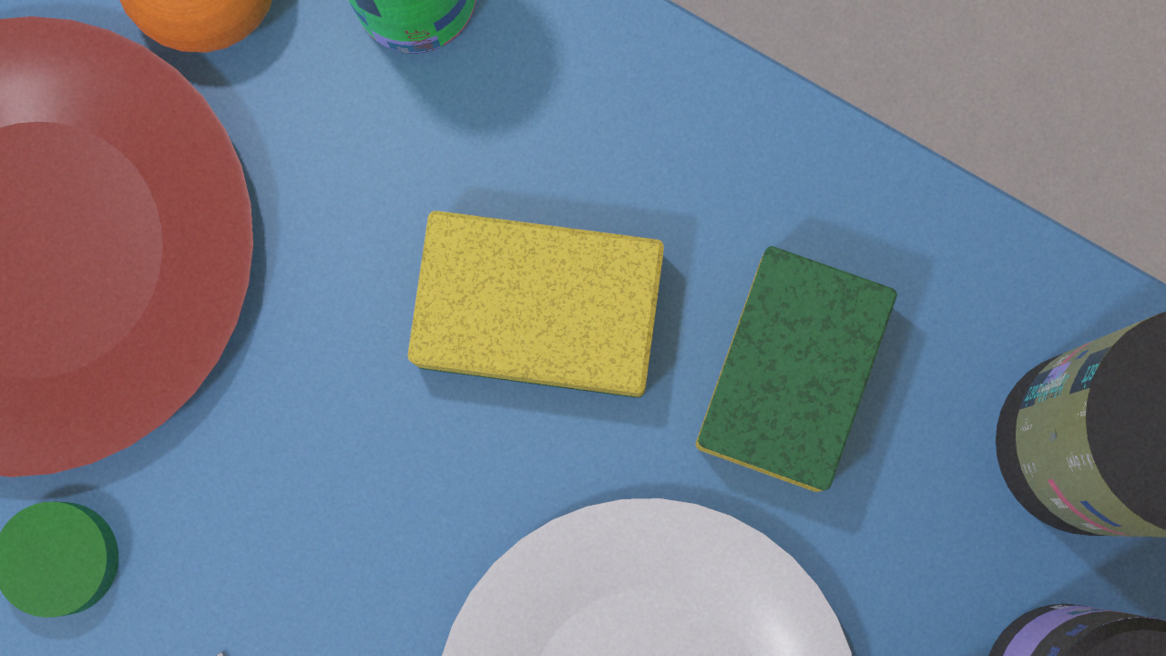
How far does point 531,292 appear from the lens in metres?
0.726

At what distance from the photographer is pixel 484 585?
2.391ft

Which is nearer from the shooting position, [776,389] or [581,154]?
[776,389]

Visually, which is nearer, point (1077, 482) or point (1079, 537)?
point (1077, 482)

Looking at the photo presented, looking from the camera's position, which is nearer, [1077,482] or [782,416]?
[1077,482]

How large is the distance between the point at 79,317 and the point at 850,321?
1.053ft

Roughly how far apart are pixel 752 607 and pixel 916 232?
17.1cm

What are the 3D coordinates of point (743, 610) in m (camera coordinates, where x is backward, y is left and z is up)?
(-0.731, -0.065, -0.115)

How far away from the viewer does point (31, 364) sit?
755 millimetres

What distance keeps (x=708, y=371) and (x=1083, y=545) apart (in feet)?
0.556

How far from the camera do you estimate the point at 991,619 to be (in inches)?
28.97

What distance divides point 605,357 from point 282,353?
140mm

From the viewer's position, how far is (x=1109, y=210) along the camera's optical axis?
1573mm

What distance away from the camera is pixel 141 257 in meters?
0.759

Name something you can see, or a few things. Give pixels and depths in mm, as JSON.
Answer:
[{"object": "sponge", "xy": [796, 369], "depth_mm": 714}]

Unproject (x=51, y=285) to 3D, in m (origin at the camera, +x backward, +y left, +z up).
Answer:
(-0.759, 0.224, 0.018)

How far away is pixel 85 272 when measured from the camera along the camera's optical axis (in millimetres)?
759

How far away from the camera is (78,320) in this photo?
75.7 cm
